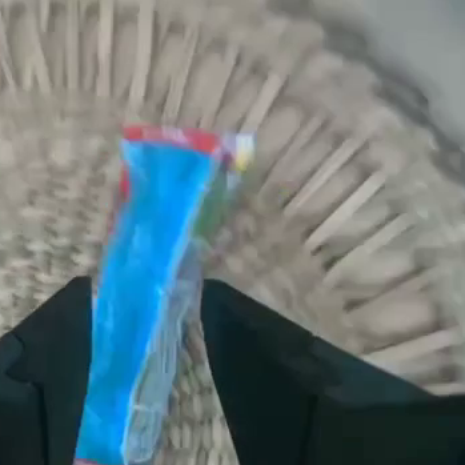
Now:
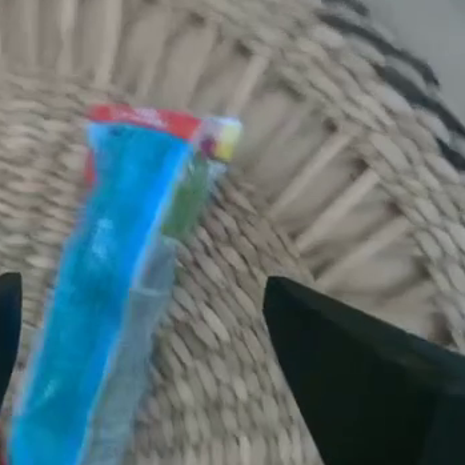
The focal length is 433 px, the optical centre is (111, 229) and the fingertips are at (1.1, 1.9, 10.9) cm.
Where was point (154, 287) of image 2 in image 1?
[184, 280]
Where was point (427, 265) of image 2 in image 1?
[423, 259]
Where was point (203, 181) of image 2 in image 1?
[223, 191]
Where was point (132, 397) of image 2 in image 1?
[168, 375]
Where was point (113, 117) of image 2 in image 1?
[146, 134]
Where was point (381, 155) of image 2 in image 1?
[382, 164]
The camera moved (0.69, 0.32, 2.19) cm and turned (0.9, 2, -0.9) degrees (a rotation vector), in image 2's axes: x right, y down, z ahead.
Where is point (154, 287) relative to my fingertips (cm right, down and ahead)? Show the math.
Same point in image 1: (184, 280)
Lens distortion: small
With the camera's turn undone = (184, 280) rotated by (-0.9, -2, 0.9) degrees = (168, 288)
Shift in x = 168 - 154 = 14 px
Pixels from centre = 168 - 111 = 57 px
Depth = (focal length * move right - pixels from centre * move ahead) / shift = (433 * 0.69 - 57 * 2.19) / 14 = (298.77 - 124.83) / 14 = 173.94 / 14 = 12.4 cm
Right of the camera = (x - centre x) * depth / focal length = (154 - 111) * 12.4 / 433 = 1.2 cm
Down from the camera = (y - centre y) * depth / focal length = (287 - 229) * 12.4 / 433 = 1.7 cm
From the fingertips = (right, down, depth) - fingertips = (1.2, 1.7, 12.4) - (1.1, 1.9, 10.9) = (0.1, -0.2, 1.5) cm
Between the fingers? maybe
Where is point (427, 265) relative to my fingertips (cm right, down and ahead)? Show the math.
Same point in image 1: (423, 259)
Lens distortion: small
With the camera's turn undone = (423, 259) rotated by (-0.9, -2, 0.9) degrees = (400, 270)
Shift in x = 400 - 427 = -27 px
Pixels from centre = 400 - 111 = 289 px
Depth = (focal length * move right - pixels from centre * move ahead) / shift = (433 * 0.69 - 289 * 2.19) / (-27) = (298.77 - 632.91) / (-27) = -334.14 / (-27) = 12.4 cm
Right of the camera = (x - centre x) * depth / focal length = (427 - 111) * 12.4 / 433 = 9.0 cm
Down from the camera = (y - centre y) * depth / focal length = (265 - 229) * 12.4 / 433 = 1.0 cm
From the fingertips = (right, down, depth) - fingertips = (9.0, 1.0, 12.4) - (1.1, 1.9, 10.9) = (7.9, -0.9, 1.5) cm
Between the fingers? no
